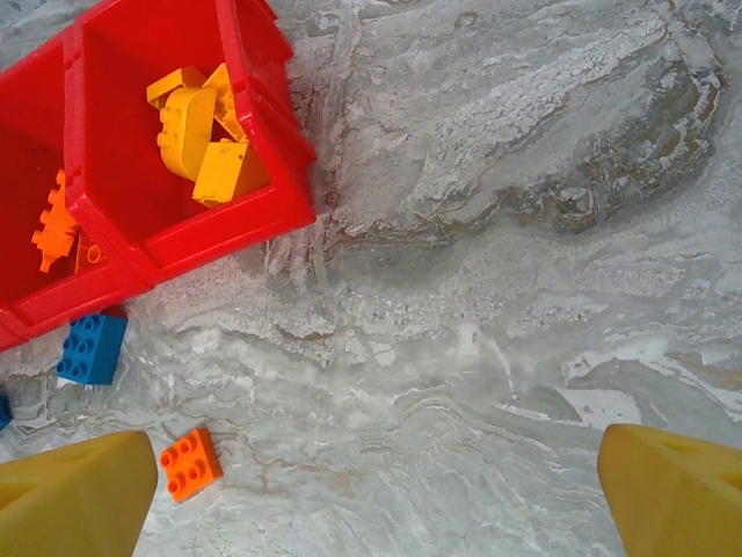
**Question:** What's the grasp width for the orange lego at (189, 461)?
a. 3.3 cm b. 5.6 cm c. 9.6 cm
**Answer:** a

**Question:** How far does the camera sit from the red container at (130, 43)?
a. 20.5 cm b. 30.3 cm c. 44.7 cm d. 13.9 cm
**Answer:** b

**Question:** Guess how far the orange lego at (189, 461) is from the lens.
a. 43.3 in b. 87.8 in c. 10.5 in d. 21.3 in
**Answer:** c

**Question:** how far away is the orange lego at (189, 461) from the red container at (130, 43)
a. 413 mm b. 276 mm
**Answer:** b

